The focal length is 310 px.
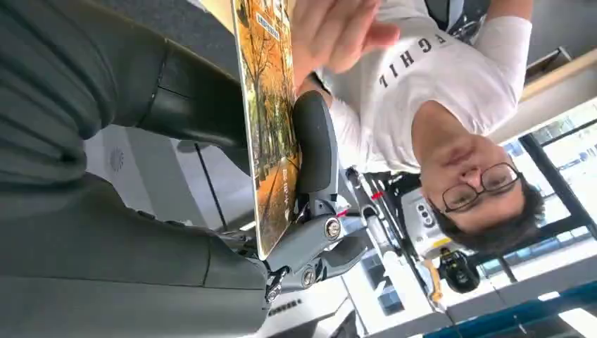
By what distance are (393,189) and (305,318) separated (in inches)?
139.21

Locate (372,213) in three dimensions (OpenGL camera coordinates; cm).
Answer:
(43.2, -24.9, -180.4)

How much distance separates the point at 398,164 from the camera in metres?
0.765

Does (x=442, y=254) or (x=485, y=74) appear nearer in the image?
(x=485, y=74)

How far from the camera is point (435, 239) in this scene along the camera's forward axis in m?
1.613

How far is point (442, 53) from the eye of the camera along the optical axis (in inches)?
28.49

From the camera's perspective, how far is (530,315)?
119.26 inches

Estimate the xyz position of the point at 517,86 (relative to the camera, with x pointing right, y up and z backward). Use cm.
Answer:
(52.8, 20.4, -73.1)

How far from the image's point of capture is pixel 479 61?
72.5cm

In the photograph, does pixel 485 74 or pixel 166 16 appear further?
pixel 166 16

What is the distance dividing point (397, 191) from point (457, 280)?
59.1 cm

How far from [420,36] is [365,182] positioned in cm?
122.0

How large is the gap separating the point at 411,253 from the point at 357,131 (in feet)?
3.916

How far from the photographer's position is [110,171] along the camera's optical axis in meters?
1.210

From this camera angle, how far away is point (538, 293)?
3178mm

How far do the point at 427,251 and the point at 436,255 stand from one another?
0.194 feet

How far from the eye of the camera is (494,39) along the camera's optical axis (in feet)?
2.422

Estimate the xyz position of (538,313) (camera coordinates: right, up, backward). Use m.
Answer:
(2.385, -1.414, -3.000)

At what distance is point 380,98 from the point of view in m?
0.748

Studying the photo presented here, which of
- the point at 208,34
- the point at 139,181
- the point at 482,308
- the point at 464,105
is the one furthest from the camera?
the point at 482,308

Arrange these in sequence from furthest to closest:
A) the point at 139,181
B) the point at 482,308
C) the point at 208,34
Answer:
1. the point at 482,308
2. the point at 208,34
3. the point at 139,181

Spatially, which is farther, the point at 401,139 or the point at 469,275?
the point at 469,275

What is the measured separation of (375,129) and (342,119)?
92 millimetres
